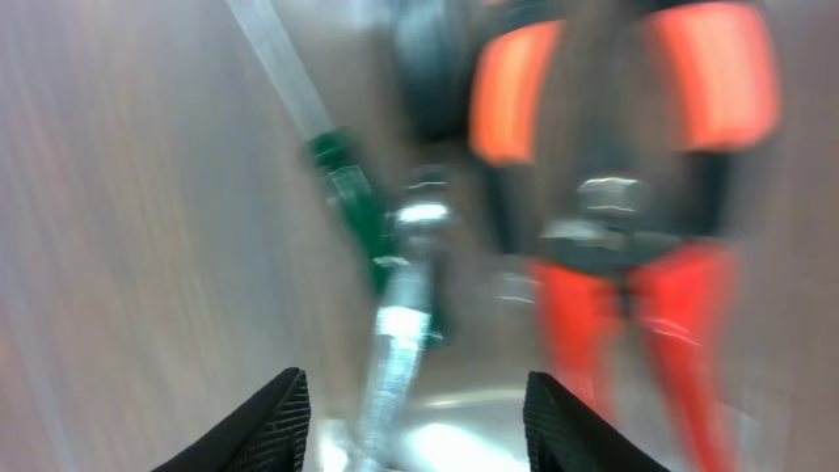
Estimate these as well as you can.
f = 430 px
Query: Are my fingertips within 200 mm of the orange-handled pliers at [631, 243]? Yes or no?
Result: yes
